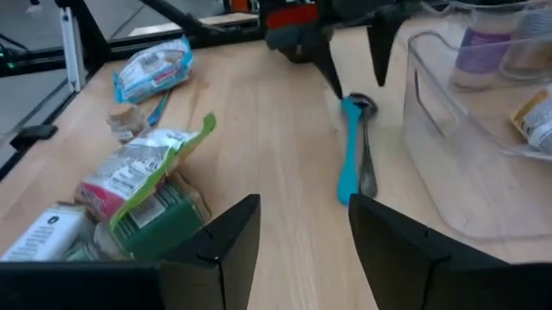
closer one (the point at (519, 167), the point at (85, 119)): point at (519, 167)
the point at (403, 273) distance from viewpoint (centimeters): 7
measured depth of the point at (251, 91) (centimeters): 42
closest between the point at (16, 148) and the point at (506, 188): point at (506, 188)
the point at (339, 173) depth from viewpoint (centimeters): 29
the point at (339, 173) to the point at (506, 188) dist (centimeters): 15
